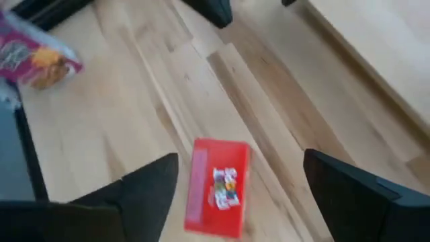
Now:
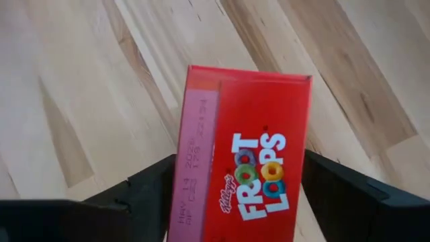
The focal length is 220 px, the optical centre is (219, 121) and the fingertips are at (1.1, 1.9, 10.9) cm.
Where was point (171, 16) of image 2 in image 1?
[186, 84]
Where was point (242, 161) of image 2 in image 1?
[217, 181]
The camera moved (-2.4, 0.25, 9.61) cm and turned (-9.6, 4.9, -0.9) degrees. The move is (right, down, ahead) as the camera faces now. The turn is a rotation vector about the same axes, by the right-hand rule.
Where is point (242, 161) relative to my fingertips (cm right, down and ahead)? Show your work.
Same point in image 1: (217, 181)
Lens distortion: small
Without the rotation = (217, 181) rotated by (9.6, -4.9, 0.9) degrees = (198, 143)
Disparity in x = 198 - 242 = -44 px
Pixels from centre = 198 - 219 = -21 px
Depth = (focal length * move right - pixels from centre * move ahead) / disparity = (220 * (-2.4) - (-21) * 9.61) / (-44) = (-528 - (-201.81)) / (-44) = -326.19 / (-44) = 7.4 cm
Right of the camera = (x - centre x) * depth / focal length = (242 - 219) * 7.4 / 220 = 0.8 cm
Down from the camera = (y - centre y) * depth / focal length = (161 - 121) * 7.4 / 220 = 1.3 cm
From the fingertips = (right, down, depth) - fingertips = (0.8, 1.3, 7.4) - (1.1, 1.9, 10.9) = (-0.3, -0.6, -3.5) cm
Would closing now pinch that exact spot? maybe
